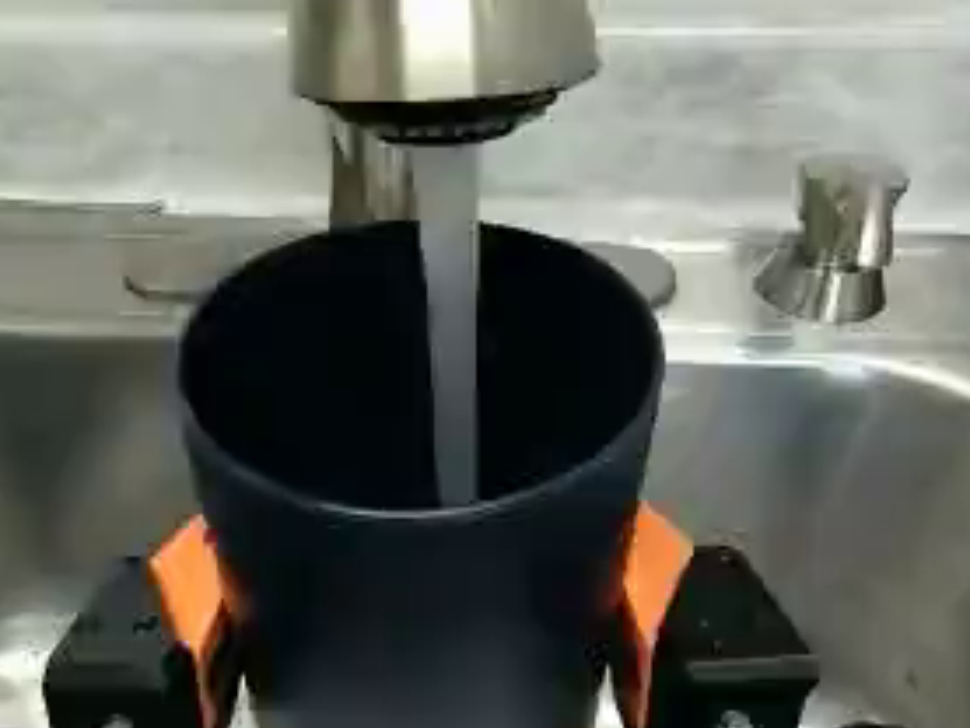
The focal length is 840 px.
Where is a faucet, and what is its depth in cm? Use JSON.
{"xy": [824, 271], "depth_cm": 36.7}
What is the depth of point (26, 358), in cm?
39.7
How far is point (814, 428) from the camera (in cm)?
36.1
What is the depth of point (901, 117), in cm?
41.4
